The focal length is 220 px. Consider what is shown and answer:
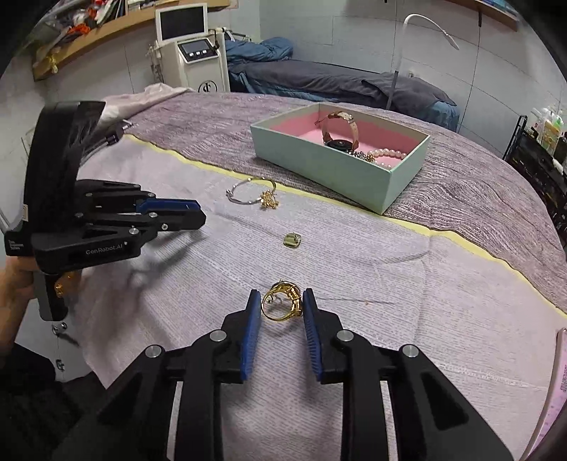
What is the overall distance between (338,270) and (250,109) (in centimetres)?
46.6

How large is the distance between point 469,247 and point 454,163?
19.3cm

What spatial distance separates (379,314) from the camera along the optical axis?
0.126m

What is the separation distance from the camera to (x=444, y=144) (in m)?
0.289

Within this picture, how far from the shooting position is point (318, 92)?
886 mm

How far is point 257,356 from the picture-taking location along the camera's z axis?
117mm

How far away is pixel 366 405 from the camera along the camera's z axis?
4.2 centimetres

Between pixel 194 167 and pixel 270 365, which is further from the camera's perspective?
pixel 194 167

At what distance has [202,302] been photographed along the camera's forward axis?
14.7 centimetres

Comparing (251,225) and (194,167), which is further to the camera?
(194,167)

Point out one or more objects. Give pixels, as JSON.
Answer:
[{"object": "gold ring", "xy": [282, 301]}]

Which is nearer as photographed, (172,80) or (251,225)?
(251,225)

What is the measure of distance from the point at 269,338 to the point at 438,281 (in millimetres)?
132

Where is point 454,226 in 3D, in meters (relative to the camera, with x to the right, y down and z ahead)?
(0.170, -0.013, 0.166)

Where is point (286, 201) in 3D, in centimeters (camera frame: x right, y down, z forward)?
(0.4, -3.7, 21.5)

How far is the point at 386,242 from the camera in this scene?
0.168 m

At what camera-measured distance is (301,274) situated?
156 mm

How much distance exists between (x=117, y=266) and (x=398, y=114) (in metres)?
0.586
